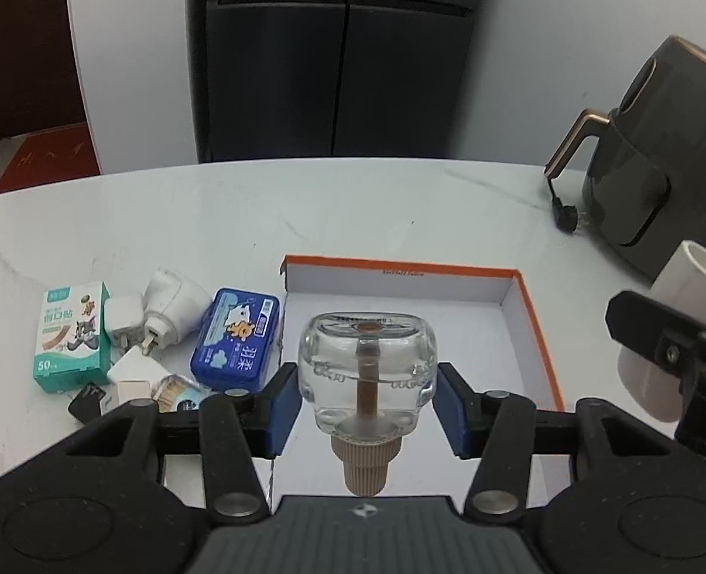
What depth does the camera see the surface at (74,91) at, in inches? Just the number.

66.8

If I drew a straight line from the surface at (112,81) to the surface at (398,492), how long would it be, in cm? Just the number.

126.0

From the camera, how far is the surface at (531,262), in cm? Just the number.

48.8

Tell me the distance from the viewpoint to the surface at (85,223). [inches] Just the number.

18.1

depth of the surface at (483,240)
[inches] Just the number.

19.9

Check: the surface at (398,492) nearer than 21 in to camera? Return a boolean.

True

